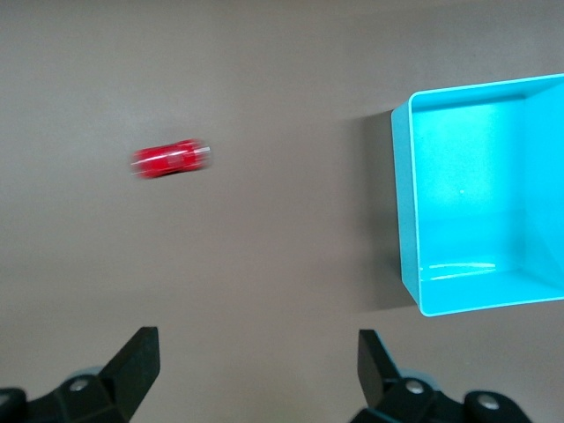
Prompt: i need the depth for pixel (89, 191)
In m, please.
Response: 0.549

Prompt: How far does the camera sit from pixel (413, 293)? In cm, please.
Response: 51.8

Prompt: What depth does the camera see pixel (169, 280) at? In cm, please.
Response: 57.8

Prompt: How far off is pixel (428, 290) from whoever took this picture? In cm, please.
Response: 55.0

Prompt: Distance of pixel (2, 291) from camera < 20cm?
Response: no

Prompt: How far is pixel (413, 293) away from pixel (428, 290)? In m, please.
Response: 0.050

